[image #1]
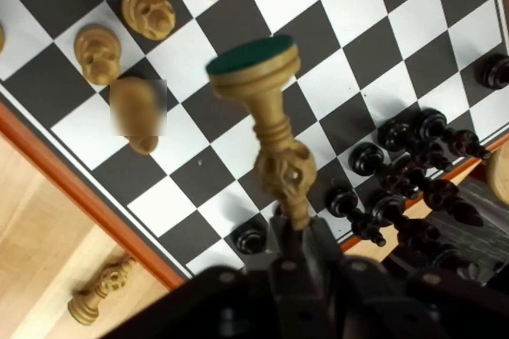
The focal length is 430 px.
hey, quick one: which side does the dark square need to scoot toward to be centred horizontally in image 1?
right
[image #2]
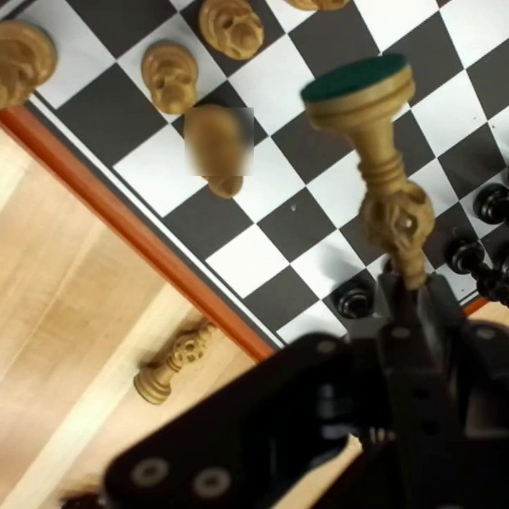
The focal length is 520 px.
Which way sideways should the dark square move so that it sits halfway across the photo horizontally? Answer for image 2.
right
